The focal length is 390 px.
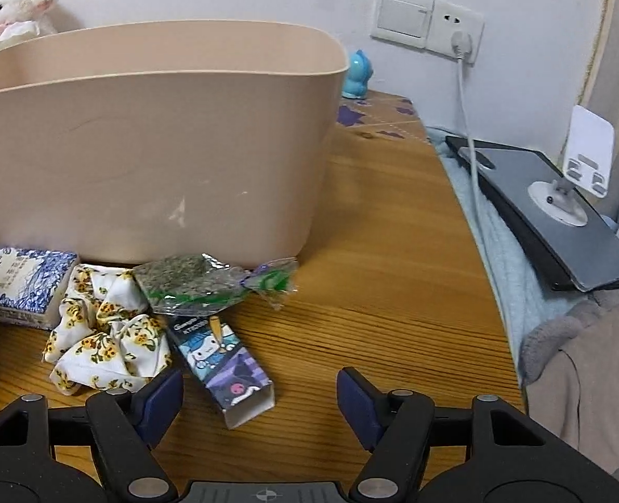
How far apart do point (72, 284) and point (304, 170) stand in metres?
0.131

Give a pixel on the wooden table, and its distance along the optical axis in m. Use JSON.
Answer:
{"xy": [372, 258], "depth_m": 0.253}

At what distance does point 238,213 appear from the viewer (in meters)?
0.186

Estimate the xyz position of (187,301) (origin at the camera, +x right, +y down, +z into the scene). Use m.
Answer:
(-0.053, 0.021, 0.161)

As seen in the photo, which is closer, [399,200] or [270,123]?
[270,123]

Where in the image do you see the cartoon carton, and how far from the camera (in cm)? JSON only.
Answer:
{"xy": [224, 368], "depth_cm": 15.0}

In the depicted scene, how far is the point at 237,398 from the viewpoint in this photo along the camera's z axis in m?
0.141

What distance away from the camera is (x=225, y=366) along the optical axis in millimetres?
151

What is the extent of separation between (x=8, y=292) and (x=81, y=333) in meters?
0.059

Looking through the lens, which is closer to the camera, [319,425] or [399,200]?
[319,425]

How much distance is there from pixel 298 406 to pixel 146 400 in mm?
89

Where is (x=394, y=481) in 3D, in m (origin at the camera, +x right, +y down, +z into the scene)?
(0.016, 0.039, 0.058)

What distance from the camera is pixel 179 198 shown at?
17.7 centimetres

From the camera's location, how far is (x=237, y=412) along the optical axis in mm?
145

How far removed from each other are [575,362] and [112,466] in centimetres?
39.7

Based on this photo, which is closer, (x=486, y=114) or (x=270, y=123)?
(x=270, y=123)

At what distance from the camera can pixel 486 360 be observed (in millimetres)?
201

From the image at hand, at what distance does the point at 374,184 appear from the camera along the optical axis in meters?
0.333

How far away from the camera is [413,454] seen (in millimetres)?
66
